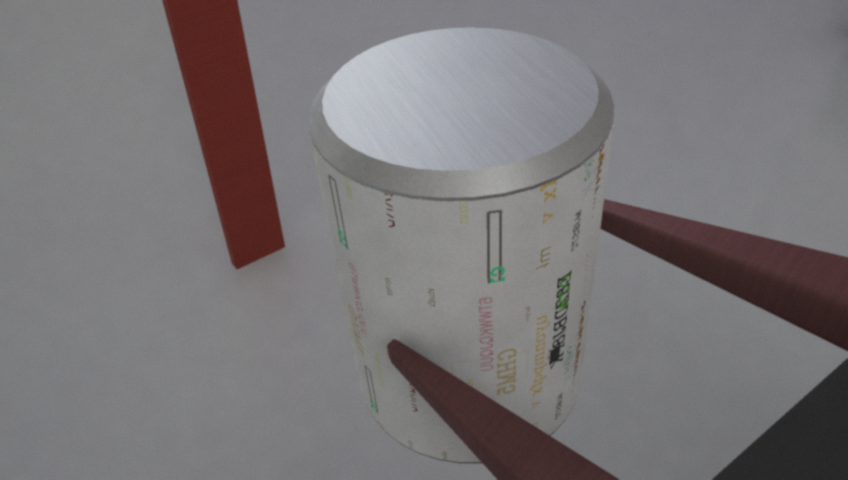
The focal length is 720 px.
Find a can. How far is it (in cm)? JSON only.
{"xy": [465, 219], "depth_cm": 15.3}
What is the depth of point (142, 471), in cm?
158.1
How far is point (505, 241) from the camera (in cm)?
15.9
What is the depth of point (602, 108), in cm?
16.6
